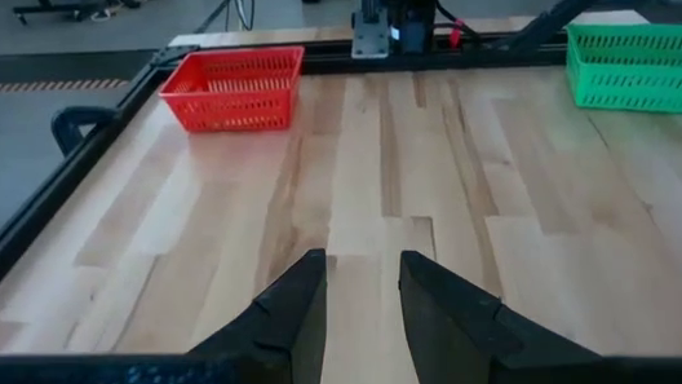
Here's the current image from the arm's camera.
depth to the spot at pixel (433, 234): 346 millimetres
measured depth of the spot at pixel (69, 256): 350 millimetres
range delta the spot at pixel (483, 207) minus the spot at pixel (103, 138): -106 millimetres
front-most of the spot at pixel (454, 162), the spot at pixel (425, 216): the spot at pixel (425, 216)
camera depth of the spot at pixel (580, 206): 360 millimetres
